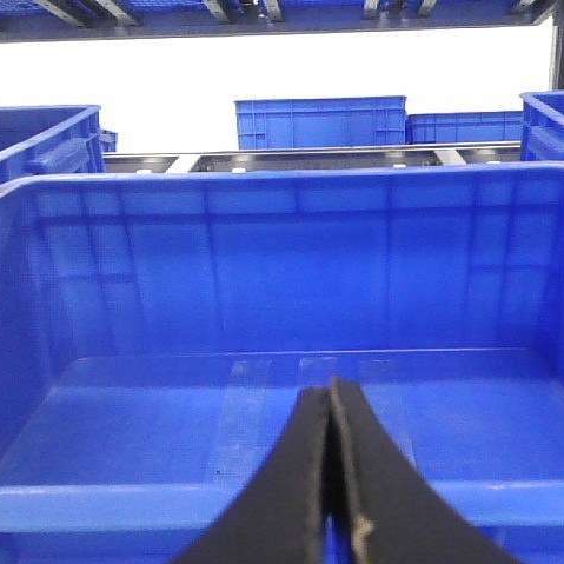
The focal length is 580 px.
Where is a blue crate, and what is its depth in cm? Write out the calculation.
Position in the image: (324, 123)
Edges: (238, 125), (406, 120)
Size in pixels = sqrt((406 - 238)**2 + (125 - 120)**2) = 168 px
Real size ~ 37.8 cm
Depth = focal length * real size / size in pixels = 580 * 37.8 / 168 = 130.5 cm
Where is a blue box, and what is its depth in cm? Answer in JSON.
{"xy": [143, 320], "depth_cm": 46.9}
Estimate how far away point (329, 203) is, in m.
0.425
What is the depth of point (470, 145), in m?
1.040
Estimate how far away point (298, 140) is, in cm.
131.3
